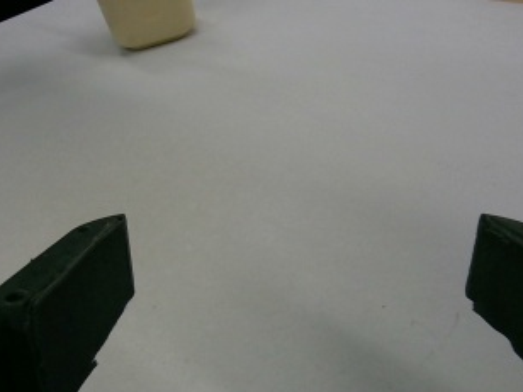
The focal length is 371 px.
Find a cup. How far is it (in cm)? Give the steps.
Location: (145, 22)
Endpoints: (107, 25), (194, 25)
Span in pixels = 194 - 107 = 87 px
Physical span ≈ 7.9 cm
Depth = focal length · physical span / span in pixels = 371 · 7.9 / 87 = 33.7 cm
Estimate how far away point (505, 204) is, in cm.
17.3
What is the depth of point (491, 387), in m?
0.122
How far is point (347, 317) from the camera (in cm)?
14.6
